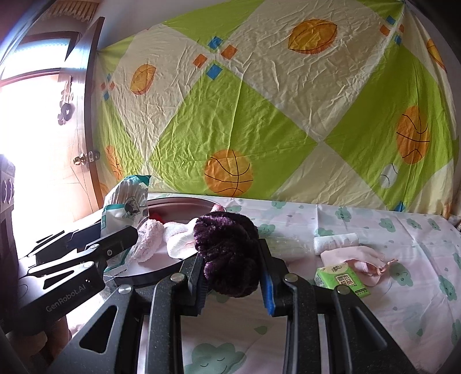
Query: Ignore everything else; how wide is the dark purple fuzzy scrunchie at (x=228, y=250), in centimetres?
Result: approximately 3.2 cm
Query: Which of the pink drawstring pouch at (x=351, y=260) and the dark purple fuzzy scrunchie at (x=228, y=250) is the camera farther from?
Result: the pink drawstring pouch
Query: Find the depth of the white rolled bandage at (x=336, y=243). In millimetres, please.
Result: approximately 242 mm
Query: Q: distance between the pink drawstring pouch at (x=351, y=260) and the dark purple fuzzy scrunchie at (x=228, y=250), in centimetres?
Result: approximately 20.7 cm
